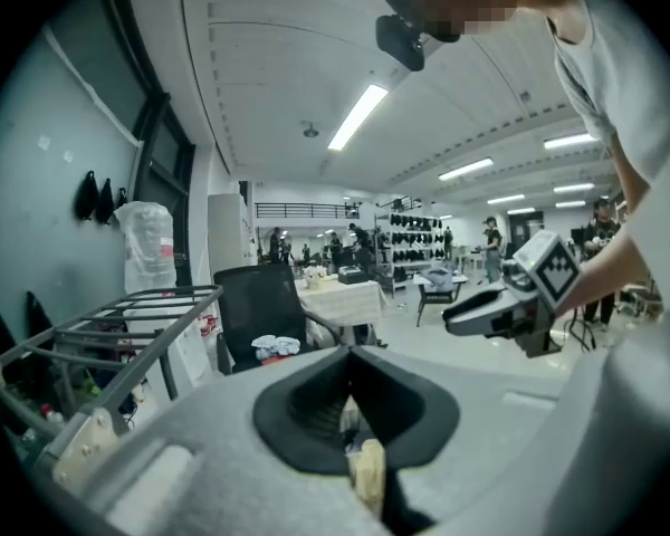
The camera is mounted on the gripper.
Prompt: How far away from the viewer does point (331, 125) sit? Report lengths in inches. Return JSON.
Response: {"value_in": 78.8}

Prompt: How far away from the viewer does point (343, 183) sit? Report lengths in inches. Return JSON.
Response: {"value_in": 149.2}

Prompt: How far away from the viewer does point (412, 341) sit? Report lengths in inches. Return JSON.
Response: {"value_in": 66.3}

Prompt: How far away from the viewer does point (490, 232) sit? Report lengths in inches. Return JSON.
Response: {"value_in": 104.5}

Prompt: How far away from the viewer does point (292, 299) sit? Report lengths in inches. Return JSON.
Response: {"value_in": 41.3}

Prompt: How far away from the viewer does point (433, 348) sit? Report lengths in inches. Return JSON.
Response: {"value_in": 58.5}

